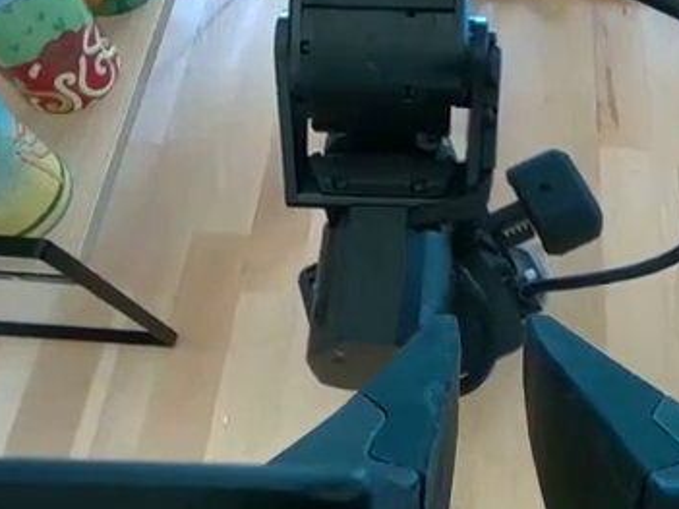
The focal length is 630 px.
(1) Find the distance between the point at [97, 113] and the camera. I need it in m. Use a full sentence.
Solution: The point at [97, 113] is at a depth of 0.401 metres.
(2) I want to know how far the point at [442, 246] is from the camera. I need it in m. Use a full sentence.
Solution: The estimated depth of the point at [442, 246] from the camera is 0.253 metres.
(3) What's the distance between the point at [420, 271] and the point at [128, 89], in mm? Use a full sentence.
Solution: The real-world distance between the point at [420, 271] and the point at [128, 89] is approximately 255 millimetres.
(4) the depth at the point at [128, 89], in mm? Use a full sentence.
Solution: The point at [128, 89] is at a depth of 407 millimetres.
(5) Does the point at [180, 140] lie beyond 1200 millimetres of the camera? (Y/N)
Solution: N
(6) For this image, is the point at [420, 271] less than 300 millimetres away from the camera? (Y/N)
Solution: Y
